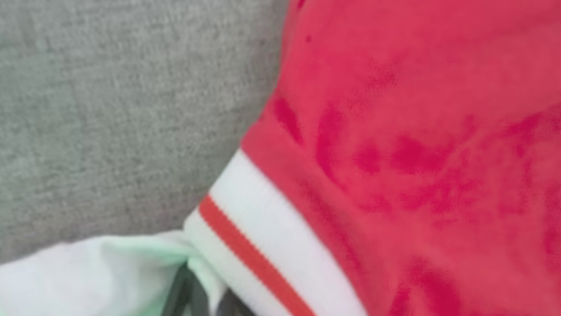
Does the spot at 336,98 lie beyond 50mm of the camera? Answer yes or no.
yes
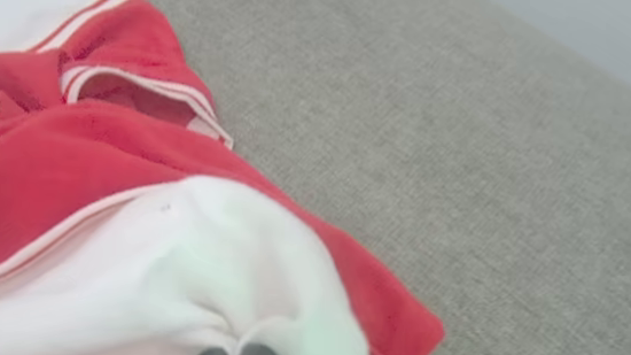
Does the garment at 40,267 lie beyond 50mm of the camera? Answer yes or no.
yes
